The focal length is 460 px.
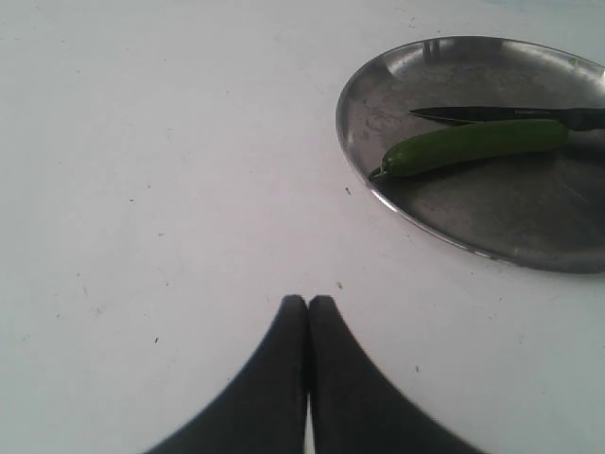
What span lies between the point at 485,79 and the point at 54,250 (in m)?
0.33

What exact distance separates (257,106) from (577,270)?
217 millimetres

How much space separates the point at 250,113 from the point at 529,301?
20.3cm

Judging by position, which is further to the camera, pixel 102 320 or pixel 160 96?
pixel 160 96

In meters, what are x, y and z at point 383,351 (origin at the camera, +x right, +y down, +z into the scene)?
(0.035, 0.062, 0.198)

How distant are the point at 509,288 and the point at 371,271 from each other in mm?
67

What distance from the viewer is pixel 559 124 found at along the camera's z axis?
0.29m

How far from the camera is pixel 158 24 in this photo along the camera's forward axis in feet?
1.33

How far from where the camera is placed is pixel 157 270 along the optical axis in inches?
8.70

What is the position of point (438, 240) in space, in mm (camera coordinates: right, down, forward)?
(73, 18, 247)

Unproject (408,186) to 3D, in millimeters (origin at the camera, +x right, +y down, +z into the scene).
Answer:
(64, -11, 273)

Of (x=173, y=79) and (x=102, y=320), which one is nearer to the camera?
(x=102, y=320)

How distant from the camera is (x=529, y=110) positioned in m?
0.34

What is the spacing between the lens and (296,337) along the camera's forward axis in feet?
0.30

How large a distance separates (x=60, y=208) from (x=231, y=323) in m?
0.12

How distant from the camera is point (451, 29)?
437mm

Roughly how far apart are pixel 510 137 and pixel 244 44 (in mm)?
224

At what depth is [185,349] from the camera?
0.635ft

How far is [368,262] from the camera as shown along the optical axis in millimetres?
232

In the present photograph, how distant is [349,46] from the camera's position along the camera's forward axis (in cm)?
40.0

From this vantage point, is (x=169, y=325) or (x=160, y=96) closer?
(x=169, y=325)
